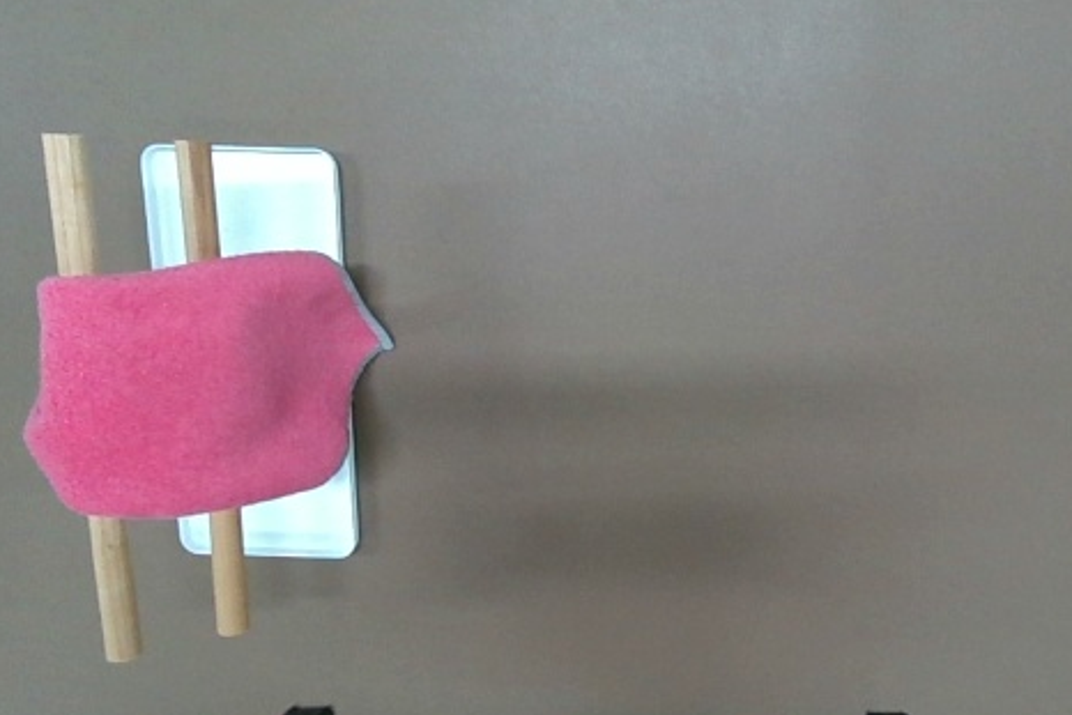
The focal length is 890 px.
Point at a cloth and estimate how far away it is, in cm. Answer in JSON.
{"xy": [196, 382], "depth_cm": 39.5}
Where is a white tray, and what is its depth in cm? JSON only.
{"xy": [277, 196], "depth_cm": 49.1}
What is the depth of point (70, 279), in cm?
37.0
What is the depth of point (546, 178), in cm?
49.2
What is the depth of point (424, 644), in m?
0.56
